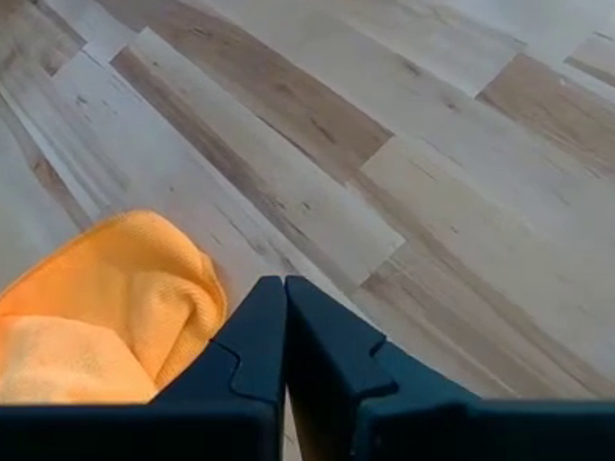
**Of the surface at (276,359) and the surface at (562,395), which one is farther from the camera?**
the surface at (562,395)

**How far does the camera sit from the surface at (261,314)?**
8 centimetres

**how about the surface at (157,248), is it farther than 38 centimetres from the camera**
no

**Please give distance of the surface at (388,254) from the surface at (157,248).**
13 centimetres

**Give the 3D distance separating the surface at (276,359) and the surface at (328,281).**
22 centimetres

